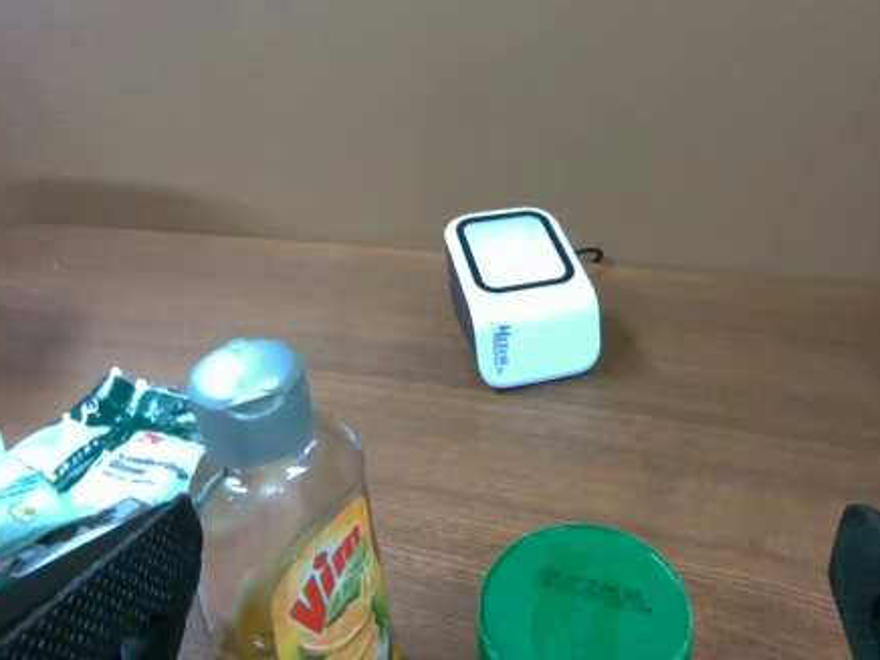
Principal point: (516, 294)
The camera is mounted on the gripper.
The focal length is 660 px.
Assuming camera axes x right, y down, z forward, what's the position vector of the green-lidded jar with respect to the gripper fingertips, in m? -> (0.021, 0.060, 0.107)
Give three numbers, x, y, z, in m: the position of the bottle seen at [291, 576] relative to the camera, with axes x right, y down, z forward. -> (-0.066, 0.082, 0.190)
